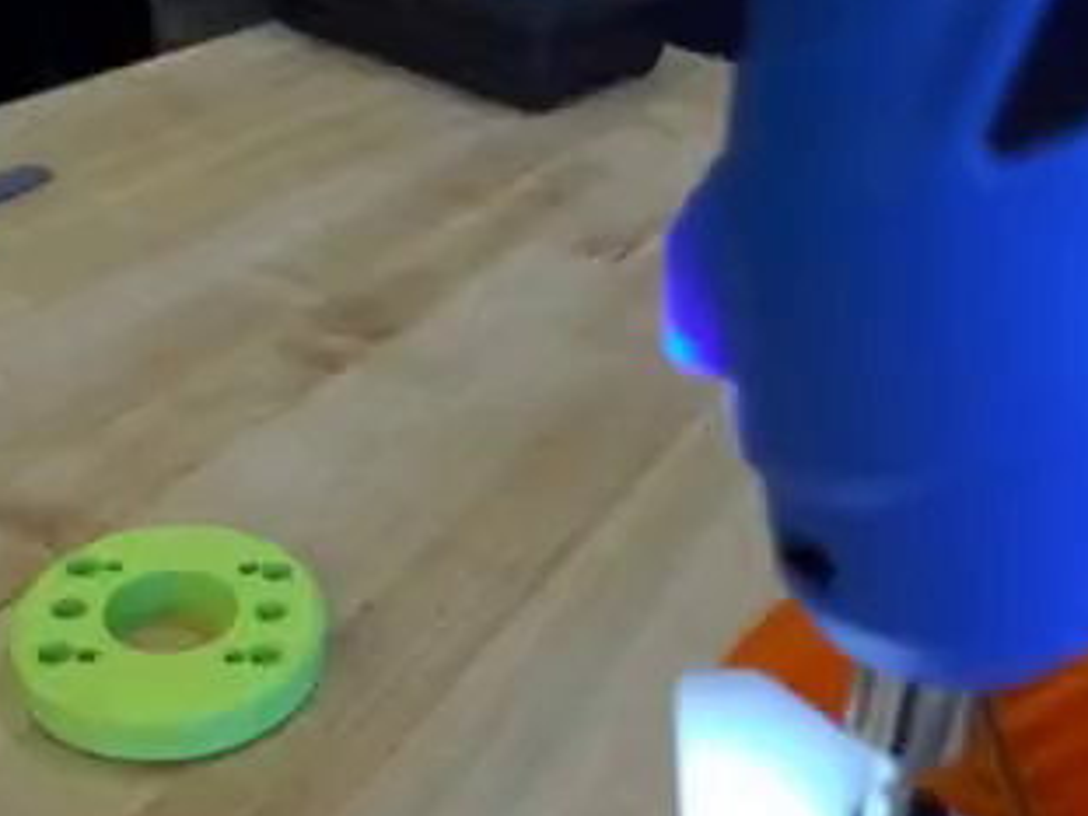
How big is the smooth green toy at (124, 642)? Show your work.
True span ≈ 8.8 cm
Edges: (8, 642), (323, 642)
Span in pixels = 323 − 8 = 315 px
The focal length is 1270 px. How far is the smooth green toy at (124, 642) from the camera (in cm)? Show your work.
Distance = focal length × true span ÷ span in pixels = 1270 × 8.8 ÷ 315 = 35.5 cm
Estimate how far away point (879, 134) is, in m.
0.077
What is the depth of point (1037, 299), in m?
0.079
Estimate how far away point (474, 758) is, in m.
0.376
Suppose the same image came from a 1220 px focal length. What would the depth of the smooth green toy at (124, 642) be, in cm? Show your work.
Distance = focal length × true span ÷ span in pixels = 1220 × 8.8 ÷ 315 = 34.1 cm
